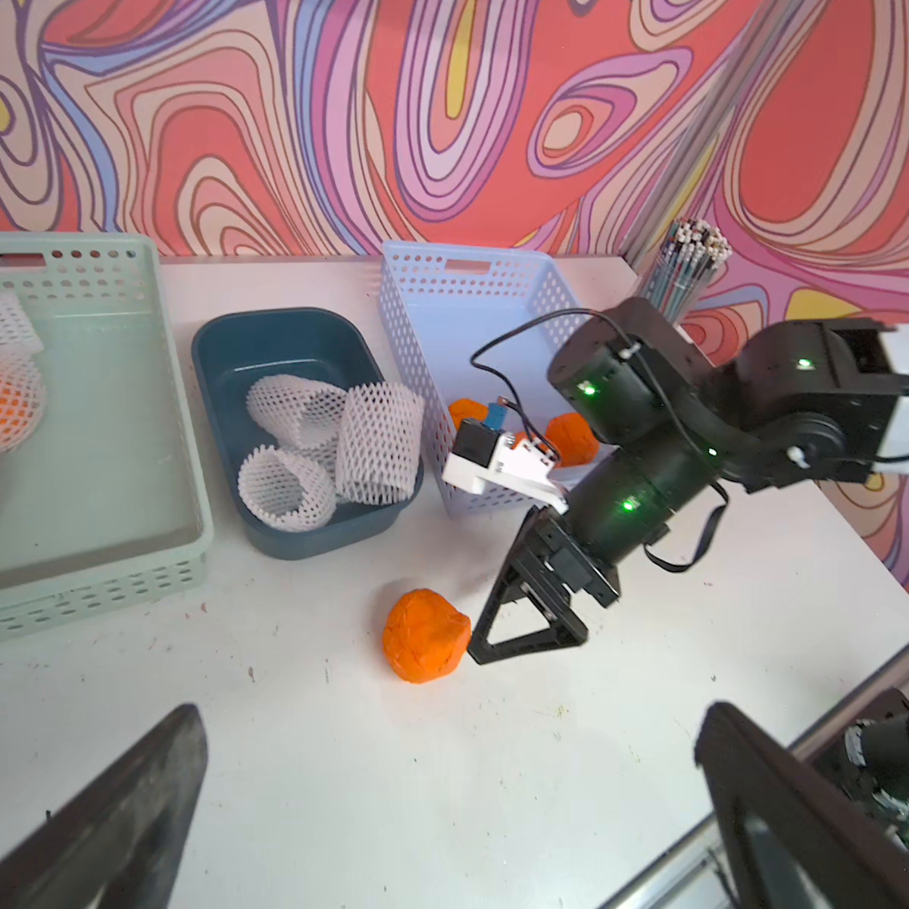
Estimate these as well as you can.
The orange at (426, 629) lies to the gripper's left.
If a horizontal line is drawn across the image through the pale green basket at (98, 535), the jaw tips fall below it.
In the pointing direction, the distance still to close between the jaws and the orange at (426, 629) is 8.8in.
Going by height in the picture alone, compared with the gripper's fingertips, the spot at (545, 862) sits lower.
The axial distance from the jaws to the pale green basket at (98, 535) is 10.7in.
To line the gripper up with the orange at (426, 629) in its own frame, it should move 0.7in left and 7.9in down.
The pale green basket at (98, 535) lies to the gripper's left.
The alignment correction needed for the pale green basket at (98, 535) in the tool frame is 11.1in left and 6.1in down.
